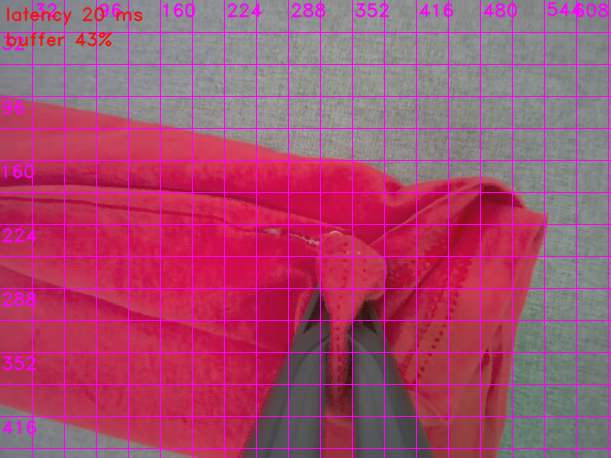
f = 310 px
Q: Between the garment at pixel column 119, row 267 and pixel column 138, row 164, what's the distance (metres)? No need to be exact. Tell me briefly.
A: roughly 0.04 m
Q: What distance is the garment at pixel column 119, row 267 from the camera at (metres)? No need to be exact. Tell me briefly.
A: Approximately 0.13 m.
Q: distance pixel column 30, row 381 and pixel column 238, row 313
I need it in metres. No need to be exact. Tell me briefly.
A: 0.10 m
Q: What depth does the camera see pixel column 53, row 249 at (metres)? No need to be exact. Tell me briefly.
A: Estimated at 0.13 m.
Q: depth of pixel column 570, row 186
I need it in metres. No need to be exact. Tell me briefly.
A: 0.11 m.
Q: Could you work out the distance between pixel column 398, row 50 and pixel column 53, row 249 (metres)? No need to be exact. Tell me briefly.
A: Around 0.16 m, point to point.
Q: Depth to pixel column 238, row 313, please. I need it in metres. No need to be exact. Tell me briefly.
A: I'd estimate 0.11 m.
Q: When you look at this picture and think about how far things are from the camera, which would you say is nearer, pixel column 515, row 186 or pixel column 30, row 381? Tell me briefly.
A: Pixel column 515, row 186, I think.
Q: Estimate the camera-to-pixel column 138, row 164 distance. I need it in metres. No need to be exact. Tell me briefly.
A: Roughly 0.13 m.
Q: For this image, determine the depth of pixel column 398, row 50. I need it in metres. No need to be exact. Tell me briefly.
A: Estimated at 0.13 m.
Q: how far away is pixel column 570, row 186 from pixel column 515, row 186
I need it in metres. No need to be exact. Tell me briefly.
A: That's roughly 0.02 m.
